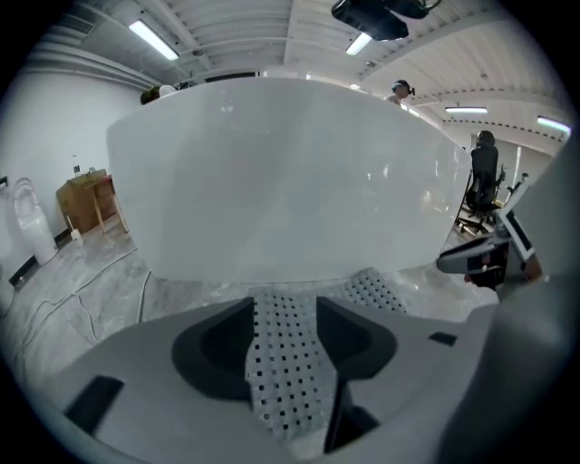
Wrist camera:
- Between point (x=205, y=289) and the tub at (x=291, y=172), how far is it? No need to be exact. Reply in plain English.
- ~0.44 m
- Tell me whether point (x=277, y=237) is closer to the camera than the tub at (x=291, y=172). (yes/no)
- no
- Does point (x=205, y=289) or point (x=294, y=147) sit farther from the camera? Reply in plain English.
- Point (x=205, y=289) is farther.
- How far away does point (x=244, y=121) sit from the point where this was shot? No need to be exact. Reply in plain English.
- Roughly 0.22 m.
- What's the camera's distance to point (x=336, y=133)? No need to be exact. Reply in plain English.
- It's roughly 0.25 m from the lens.
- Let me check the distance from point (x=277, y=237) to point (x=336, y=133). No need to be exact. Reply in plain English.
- The distance is about 0.29 m.
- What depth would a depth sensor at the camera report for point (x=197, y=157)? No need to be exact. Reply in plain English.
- 0.24 m from the camera.
